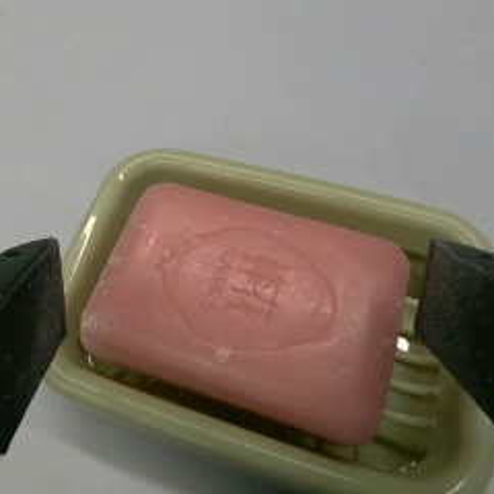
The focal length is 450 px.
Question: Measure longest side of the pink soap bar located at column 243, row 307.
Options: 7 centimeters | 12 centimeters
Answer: 7 centimeters

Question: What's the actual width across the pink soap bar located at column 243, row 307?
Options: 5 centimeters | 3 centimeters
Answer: 5 centimeters

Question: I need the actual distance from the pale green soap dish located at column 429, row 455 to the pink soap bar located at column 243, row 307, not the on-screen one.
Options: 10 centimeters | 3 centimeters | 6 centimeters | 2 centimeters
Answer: 6 centimeters

